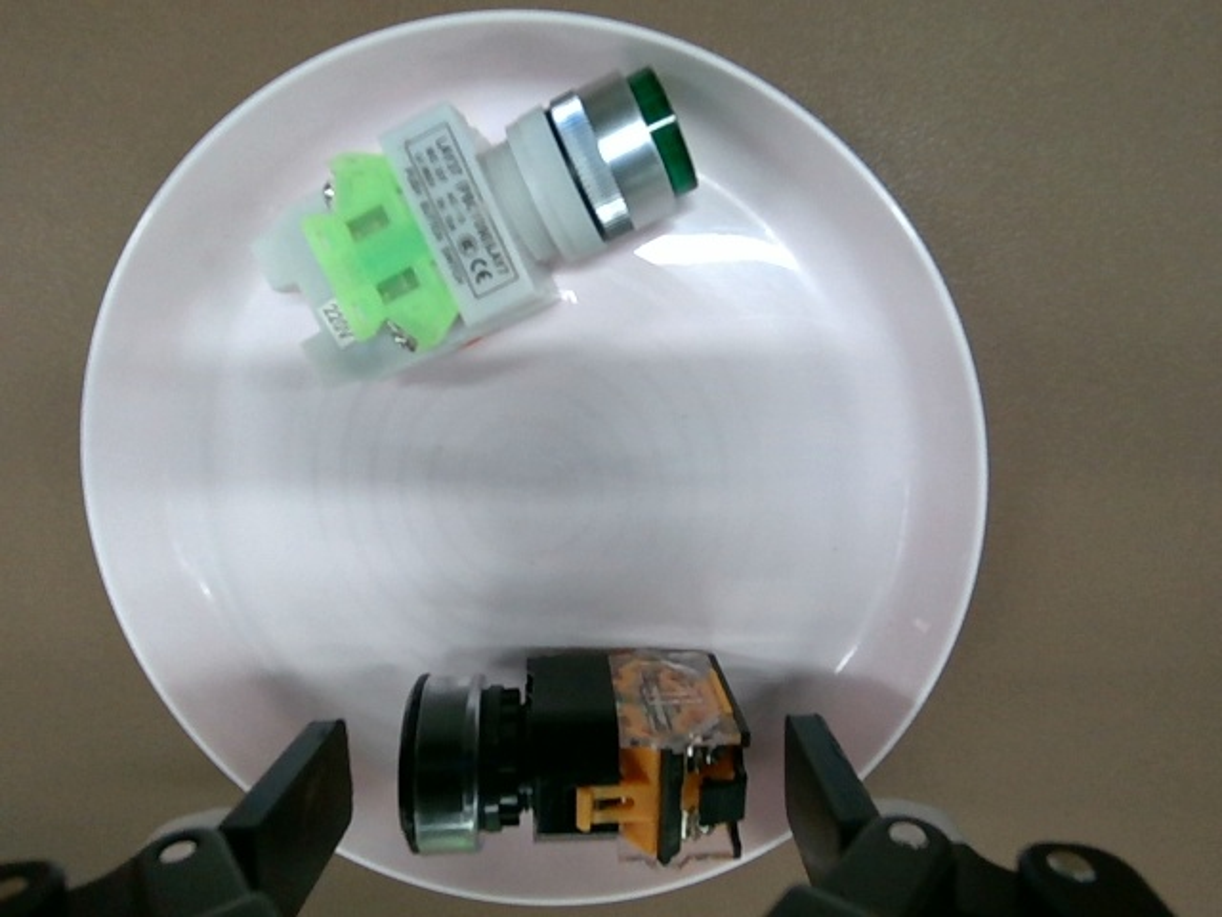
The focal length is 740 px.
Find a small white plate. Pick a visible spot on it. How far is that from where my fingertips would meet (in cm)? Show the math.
Where the fingertips would meet: pixel (566, 730), depth ≈ 16.4 cm
Small white plate: pixel (722, 453), depth ≈ 16.0 cm
Forward = object depth - fingertip depth = 16.0 - 16.4 = -0.4 cm
Right of the fingertips ≈ 3.4 cm
Down from the fingertips ≈ -6.1 cm
Straight-line distance = √(forward² + right² + down²) = √((-0.4)² + 3.4² + (-6.1)²) = 7.0 cm
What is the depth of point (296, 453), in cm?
16.7
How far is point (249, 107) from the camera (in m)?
0.135
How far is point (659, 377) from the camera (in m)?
0.158
